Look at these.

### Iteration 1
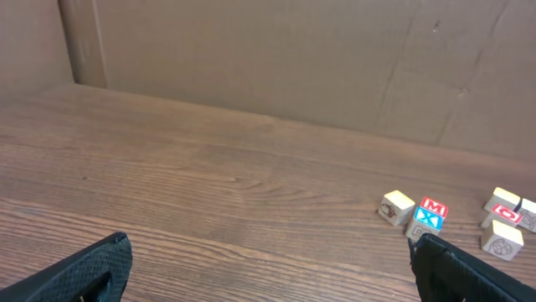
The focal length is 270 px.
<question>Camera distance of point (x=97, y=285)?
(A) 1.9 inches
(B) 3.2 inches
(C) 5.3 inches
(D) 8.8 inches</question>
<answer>(B) 3.2 inches</answer>

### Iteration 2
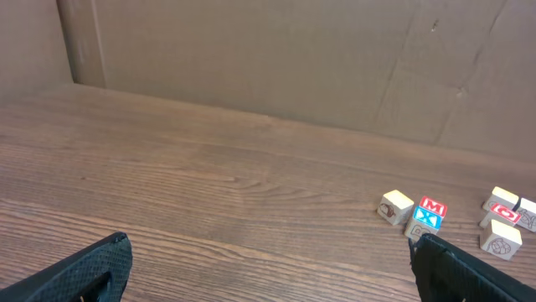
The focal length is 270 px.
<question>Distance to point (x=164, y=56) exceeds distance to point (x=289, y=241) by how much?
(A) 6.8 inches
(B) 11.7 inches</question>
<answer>(B) 11.7 inches</answer>

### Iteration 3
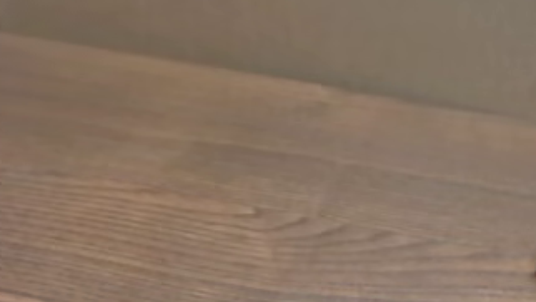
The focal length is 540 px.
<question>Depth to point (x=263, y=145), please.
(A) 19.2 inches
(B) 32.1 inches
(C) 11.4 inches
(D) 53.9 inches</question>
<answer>(A) 19.2 inches</answer>
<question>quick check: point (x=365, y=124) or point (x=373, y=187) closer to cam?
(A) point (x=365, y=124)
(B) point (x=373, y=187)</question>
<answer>(B) point (x=373, y=187)</answer>
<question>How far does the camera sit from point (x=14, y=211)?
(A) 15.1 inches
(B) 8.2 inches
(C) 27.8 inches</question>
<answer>(A) 15.1 inches</answer>
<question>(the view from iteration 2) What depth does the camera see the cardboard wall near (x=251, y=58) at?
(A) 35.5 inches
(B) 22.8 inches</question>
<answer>(B) 22.8 inches</answer>
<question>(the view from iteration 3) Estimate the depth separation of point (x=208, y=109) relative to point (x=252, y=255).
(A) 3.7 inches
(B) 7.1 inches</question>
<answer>(B) 7.1 inches</answer>
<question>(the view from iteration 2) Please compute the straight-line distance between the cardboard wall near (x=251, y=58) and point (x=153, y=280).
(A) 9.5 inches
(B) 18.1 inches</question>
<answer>(B) 18.1 inches</answer>
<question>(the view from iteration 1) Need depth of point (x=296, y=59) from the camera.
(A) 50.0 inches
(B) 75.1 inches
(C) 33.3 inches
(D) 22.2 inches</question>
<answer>(D) 22.2 inches</answer>
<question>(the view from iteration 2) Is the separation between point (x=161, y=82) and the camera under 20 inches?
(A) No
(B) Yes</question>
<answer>(A) No</answer>
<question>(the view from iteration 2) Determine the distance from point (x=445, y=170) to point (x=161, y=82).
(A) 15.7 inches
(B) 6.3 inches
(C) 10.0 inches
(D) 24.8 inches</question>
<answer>(D) 24.8 inches</answer>
